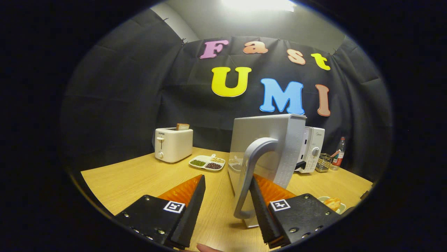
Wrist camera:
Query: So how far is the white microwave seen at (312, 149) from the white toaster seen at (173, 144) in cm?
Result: ~58.8cm
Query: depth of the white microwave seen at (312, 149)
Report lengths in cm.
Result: ~37.8cm
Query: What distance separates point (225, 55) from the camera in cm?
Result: ~80.5cm
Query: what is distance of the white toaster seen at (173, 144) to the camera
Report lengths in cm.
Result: ~44.6cm
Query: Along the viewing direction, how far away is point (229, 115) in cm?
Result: ~80.3cm
